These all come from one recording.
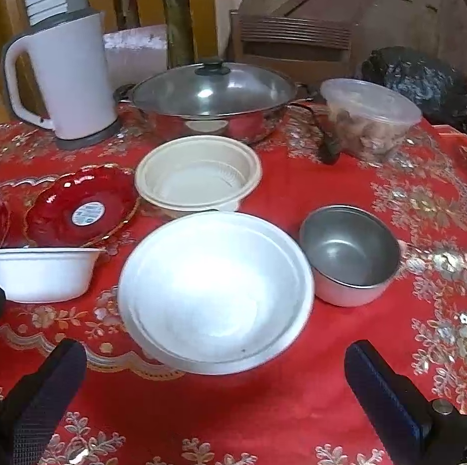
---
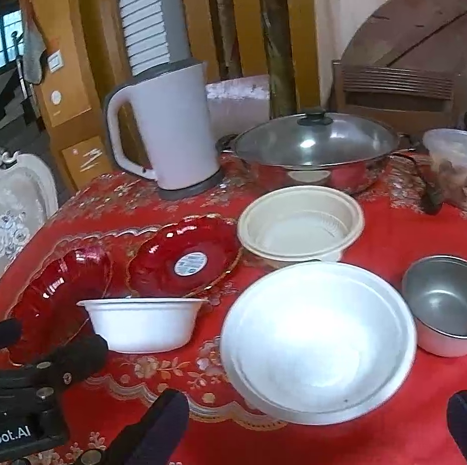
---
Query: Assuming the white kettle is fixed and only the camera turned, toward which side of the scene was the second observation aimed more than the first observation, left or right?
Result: Left
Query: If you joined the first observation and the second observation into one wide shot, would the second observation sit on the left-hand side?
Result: Yes
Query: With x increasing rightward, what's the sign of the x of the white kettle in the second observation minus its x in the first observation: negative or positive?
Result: Positive
